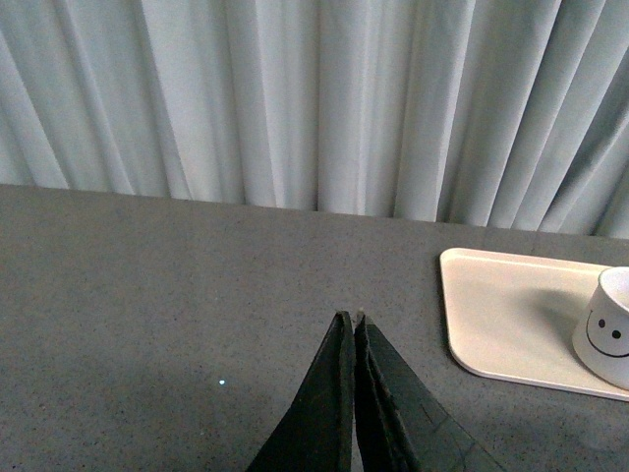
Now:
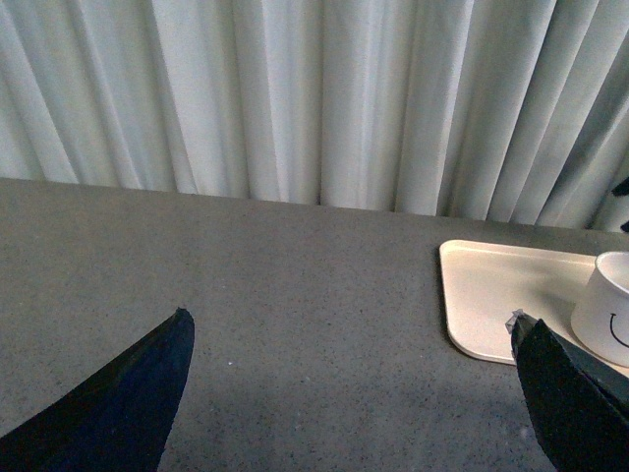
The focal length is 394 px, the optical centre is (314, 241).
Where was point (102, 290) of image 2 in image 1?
[90, 303]
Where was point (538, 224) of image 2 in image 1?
[540, 231]
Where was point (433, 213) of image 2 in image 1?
[433, 219]
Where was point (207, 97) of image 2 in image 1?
[201, 101]
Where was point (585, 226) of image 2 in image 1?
[588, 233]
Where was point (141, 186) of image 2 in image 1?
[133, 191]
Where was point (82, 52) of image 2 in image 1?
[70, 54]
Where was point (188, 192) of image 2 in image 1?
[181, 197]
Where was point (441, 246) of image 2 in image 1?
[442, 254]
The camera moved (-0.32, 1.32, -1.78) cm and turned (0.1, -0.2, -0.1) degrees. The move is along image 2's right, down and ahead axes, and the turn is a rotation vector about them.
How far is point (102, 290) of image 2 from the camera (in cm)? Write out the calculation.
Match in image 1: (90, 303)
Lens distortion: small
Corrected for the turn = (90, 303) rotated by (-0.1, 0.2, 0.1) degrees = (92, 303)
Disparity in y = 303 - 290 = 13 px
Pixels from centre = 303 - 241 = 62 px
Depth = (focal length * move down - pixels from centre * move ahead) / disparity = (394 * 1.32 - 62 * (-1.78)) / 13 = (520.08 - (-110.36)) / 13 = 630.44 / 13 = 48.5 cm
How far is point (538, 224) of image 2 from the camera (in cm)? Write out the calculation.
Match in image 1: (540, 231)
Lens distortion: small
Corrected for the turn = (540, 231) rotated by (-0.1, 0.2, 0.1) degrees = (542, 232)
Disparity in y = 232 - 224 = 8 px, too small to triangulate
Depth by eye ≈ 67.3 cm
